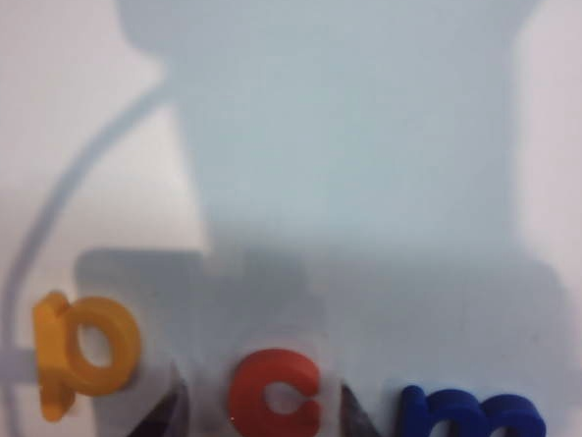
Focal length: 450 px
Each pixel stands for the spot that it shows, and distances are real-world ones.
How far is the spot at (x=44, y=280) located from the spot at (x=146, y=309)?
Answer:
~1.0 in
What is the distance between the camera and the spot at (x=44, y=280)?
Answer:
~4.2 in
How far into the scene is the spot at (x=118, y=106), counting from the camera?
Answer:
~3.7 in
Could you tell me how far apart the spot at (x=118, y=106) and the spot at (x=291, y=226) really are?
Answer:
~1.7 in
Tell me how far it is between the spot at (x=479, y=396) and the spot at (x=70, y=22).
Answer:
~4.8 in
Estimate the camera's range to the spot at (x=70, y=22).
Answer:
~3.5 in
Depth of the spot at (x=291, y=226) from the viewer?
Answer:
~3.9 in
Camera-to-spot at (x=146, y=309) range?
Answer:
~4.2 in
